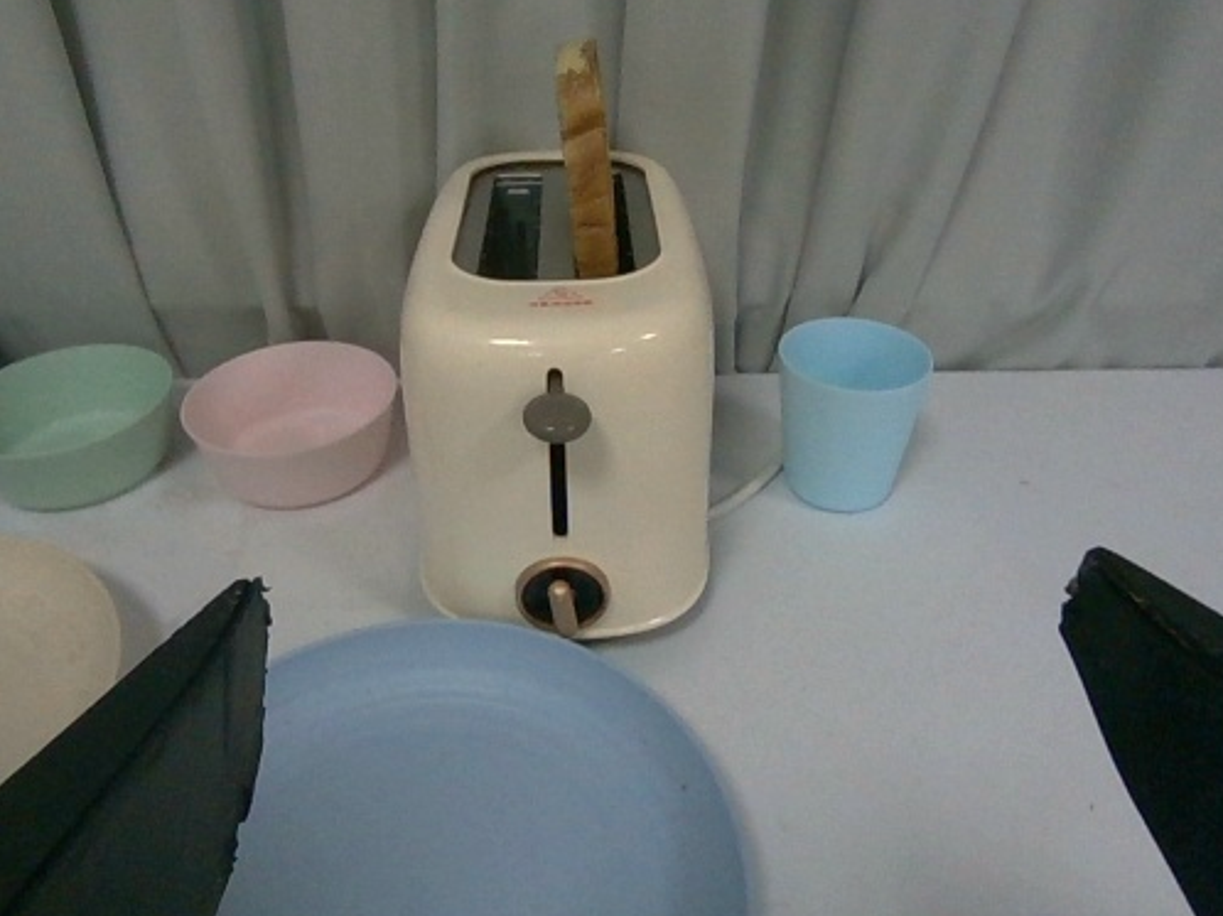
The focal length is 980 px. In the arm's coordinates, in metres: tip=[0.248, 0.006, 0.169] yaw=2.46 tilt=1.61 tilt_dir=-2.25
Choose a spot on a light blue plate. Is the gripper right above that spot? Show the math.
Light blue plate: pixel (487, 799)
Spot straight below the gripper: below the image
Error right in the image ~ -0.039 m
Error up in the image ~ 0.168 m
Image right, in the arm's axes = (cos(yaw), sin(yaw)) = (cos(2.46), sin(2.46)) = (-0.777, 0.630)
Image up, in the arm's axes = (-sin(yaw), cos(yaw)) = (-0.630, -0.777)
Move = error right * image right + error up * image up = -0.039 * (-0.777, 0.630) + 0.168 * (-0.630, -0.777) = (-0.076, -0.155) m
Target = tip + move = (0.248, 0.006) + (-0.076, -0.155) = (0.172, -0.149) m
Distance to move = sqrt((-0.076)**2 + (-0.155)**2) = 0.173 m
Lined up (within 0.02 m)? 0.173 >= 0.02, so no
